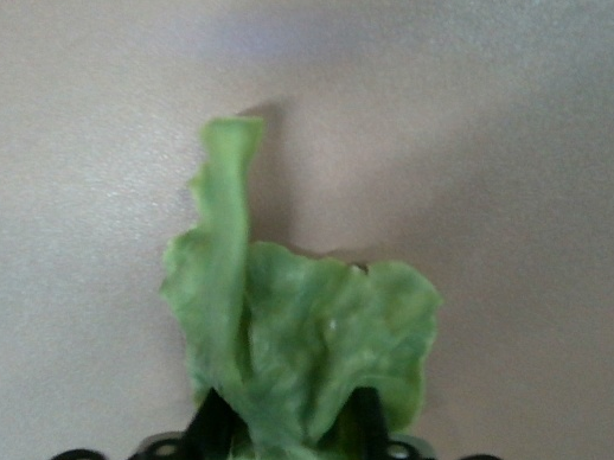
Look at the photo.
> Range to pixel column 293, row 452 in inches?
5.2
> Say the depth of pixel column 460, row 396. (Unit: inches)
5.9
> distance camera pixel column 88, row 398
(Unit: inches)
6.1
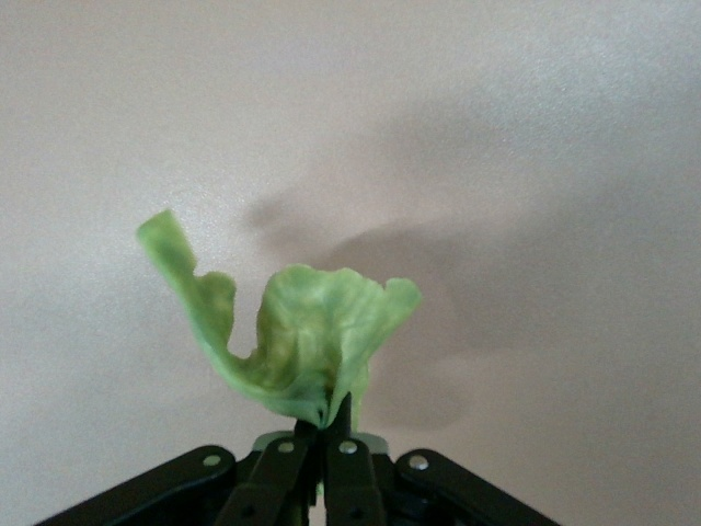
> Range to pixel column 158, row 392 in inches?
8.5
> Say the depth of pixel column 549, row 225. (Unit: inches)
7.7
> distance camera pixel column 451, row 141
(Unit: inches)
7.5
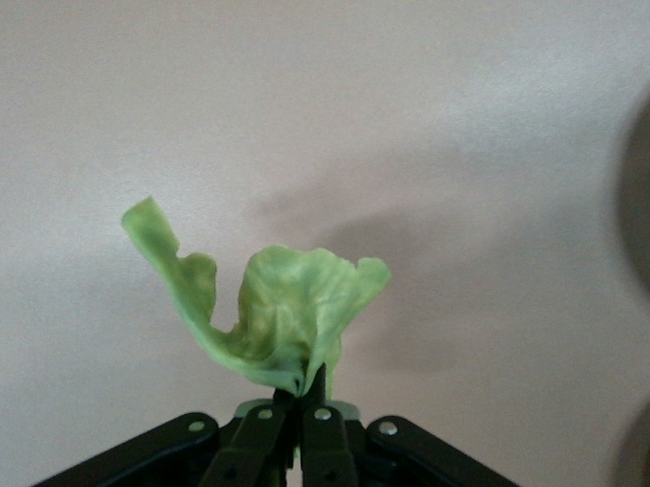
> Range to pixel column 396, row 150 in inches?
9.0
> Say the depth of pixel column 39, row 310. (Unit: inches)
9.6
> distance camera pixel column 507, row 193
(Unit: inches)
9.2
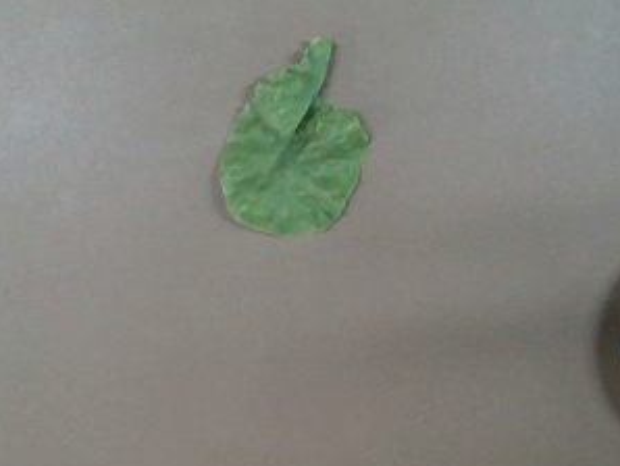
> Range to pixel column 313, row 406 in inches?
25.3
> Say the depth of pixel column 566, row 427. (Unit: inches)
26.1
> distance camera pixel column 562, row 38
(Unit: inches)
24.7
